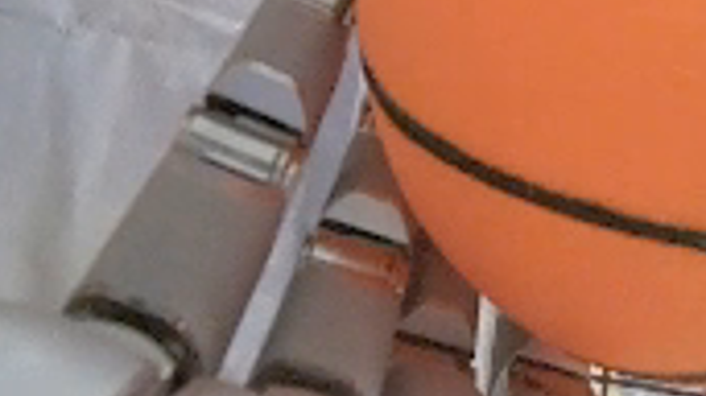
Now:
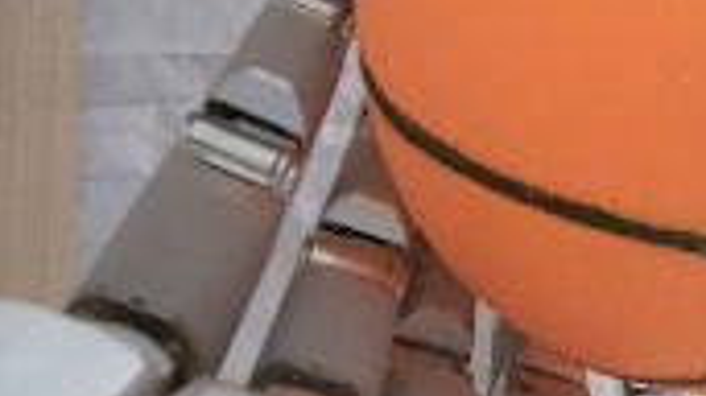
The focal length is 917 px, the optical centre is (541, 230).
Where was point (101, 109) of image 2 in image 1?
out of view
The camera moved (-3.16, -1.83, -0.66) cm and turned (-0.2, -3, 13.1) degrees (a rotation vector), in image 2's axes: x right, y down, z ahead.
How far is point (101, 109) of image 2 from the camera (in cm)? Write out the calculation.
Same point in image 1: out of view, so can't triangulate
Depth by eye ≈ 53.5 cm
